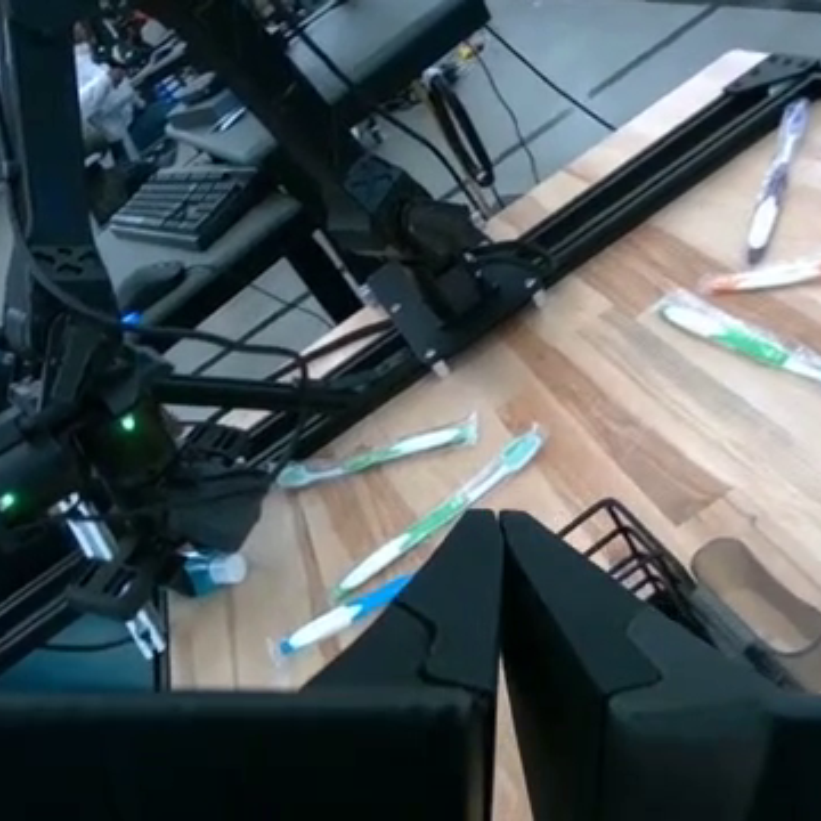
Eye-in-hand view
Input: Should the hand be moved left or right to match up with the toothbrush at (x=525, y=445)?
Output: right
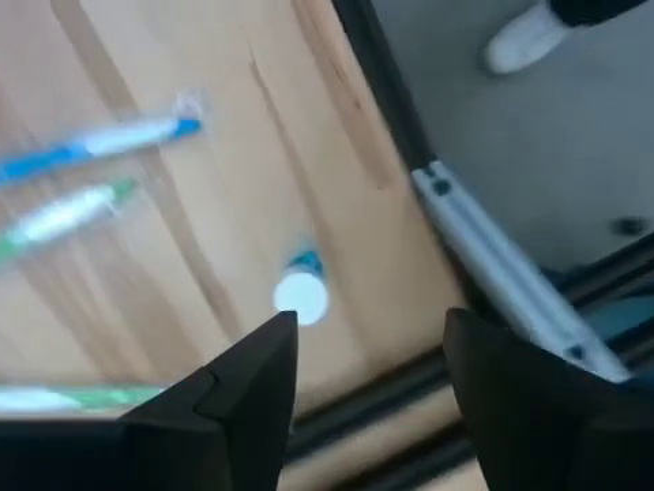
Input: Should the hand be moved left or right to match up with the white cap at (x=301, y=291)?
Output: left
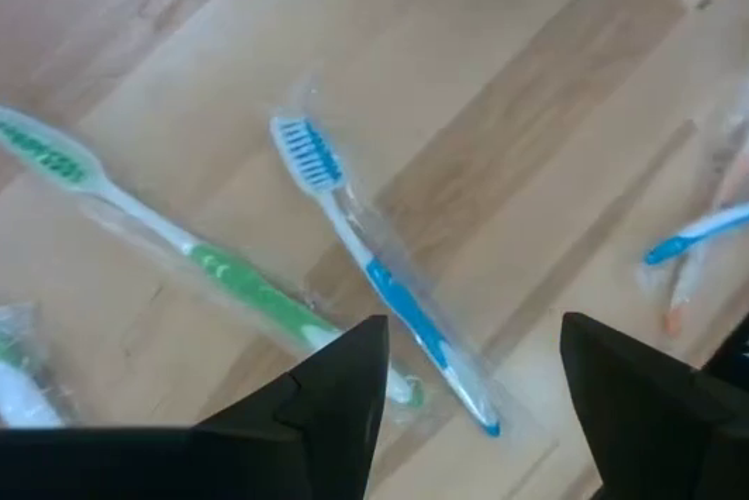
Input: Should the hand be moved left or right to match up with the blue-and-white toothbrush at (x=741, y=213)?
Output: right
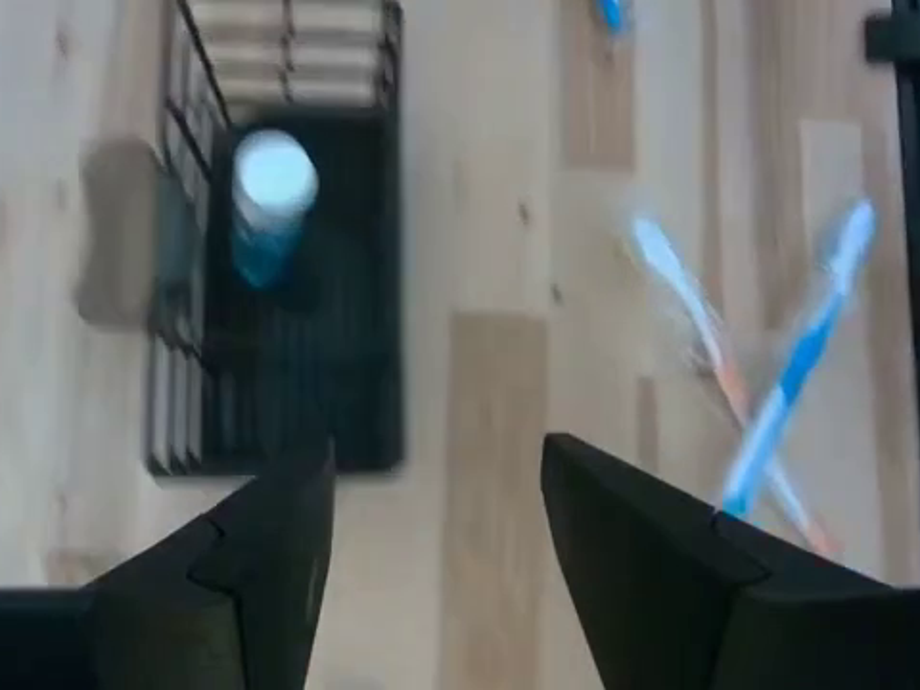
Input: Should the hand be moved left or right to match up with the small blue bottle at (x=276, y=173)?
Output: left
